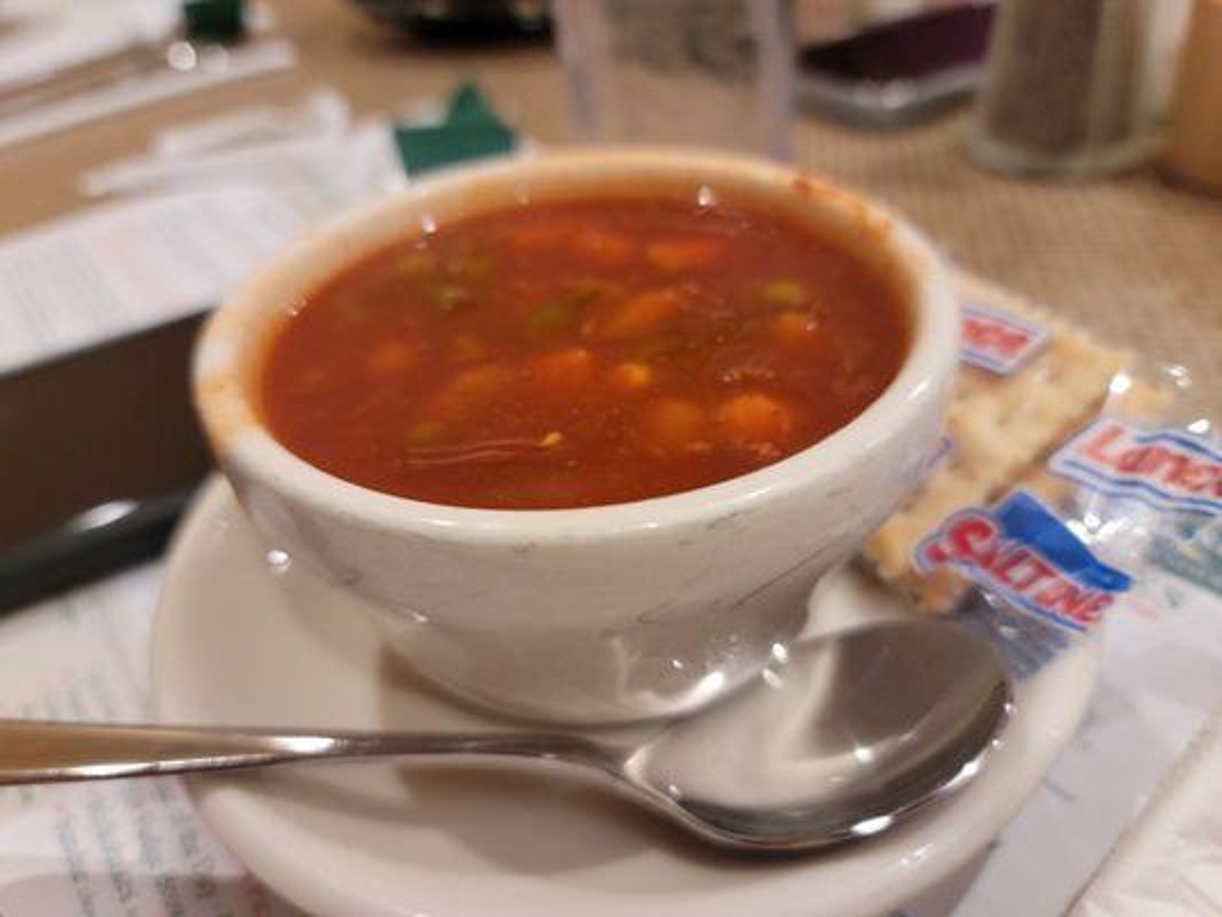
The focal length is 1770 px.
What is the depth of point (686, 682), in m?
0.264
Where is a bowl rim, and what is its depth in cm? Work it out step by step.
Location: (606, 519)
Endpoints: (200, 409), (957, 326)
Size in the image = sqrt((957 - 200)^2 + (409 - 326)^2) = 762 px
Real size: about 10.7 cm
Distance from the camera = focal length * real size / size in the image = 1770 * 10.7 / 762 = 24.9 cm
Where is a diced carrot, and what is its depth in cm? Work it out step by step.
Location: (640, 315)
Endpoints: (594, 335), (682, 294)
Size in the image = sqrt((682 - 594)^2 + (335 - 294)^2) = 97 px
Real size: about 1.5 cm
Distance from the camera = focal length * real size / size in the image = 1770 * 1.5 / 97 = 27.4 cm
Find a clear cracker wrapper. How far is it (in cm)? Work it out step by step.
Location: (1055, 482)
Endpoints: (964, 615), (1138, 363)
Size in the image = sqrt((1138 - 964)^2 + (615 - 363)^2) = 306 px
Real size: about 4.8 cm
Distance from the camera = focal length * real size / size in the image = 1770 * 4.8 / 306 = 27.8 cm
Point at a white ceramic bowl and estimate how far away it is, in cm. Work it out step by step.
Location: (622, 558)
Endpoints: (244, 503), (931, 448)
Size in the image = sqrt((931 - 244)^2 + (503 - 448)^2) = 689 px
Real size: about 9.5 cm
Distance from the camera = focal length * real size / size in the image = 1770 * 9.5 / 689 = 24.4 cm
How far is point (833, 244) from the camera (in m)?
0.293
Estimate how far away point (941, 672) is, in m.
0.261
